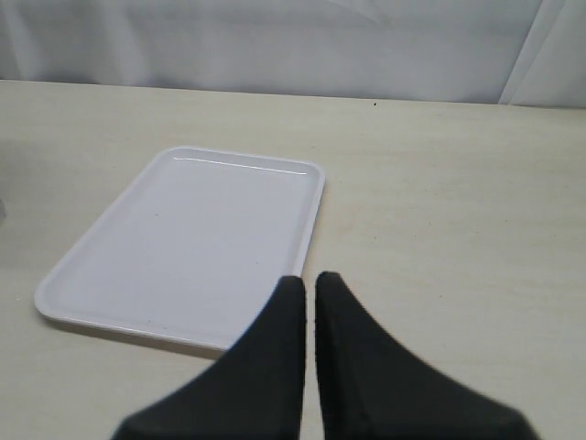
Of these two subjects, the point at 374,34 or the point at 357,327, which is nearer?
the point at 357,327

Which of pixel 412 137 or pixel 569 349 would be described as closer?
pixel 569 349

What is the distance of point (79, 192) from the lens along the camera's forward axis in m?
0.471

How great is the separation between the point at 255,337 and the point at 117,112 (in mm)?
614

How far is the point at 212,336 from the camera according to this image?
0.330 m

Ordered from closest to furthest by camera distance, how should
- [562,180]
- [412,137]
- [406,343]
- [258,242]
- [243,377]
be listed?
[243,377], [406,343], [258,242], [562,180], [412,137]

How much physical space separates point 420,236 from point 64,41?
1.957ft

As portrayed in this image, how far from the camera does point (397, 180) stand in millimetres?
503

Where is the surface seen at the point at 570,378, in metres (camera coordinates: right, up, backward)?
(0.189, -0.121, -0.309)

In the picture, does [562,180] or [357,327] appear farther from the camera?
[562,180]

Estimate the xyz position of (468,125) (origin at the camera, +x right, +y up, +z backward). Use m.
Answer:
(0.243, 0.103, -0.626)

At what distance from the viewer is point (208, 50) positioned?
670 mm

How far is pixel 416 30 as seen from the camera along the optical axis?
62.3cm

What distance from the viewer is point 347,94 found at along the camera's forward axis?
693 millimetres

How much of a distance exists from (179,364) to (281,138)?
333mm

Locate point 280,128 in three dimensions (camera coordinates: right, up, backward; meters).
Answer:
(-0.015, 0.095, -0.602)

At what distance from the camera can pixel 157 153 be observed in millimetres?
541

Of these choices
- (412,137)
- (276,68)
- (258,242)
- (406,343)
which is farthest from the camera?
(276,68)

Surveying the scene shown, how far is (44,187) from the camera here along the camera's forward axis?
47.6 cm

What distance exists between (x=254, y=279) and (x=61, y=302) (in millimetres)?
149

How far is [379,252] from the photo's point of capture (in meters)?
0.405

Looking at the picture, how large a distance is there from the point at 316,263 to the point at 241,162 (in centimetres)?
18.3
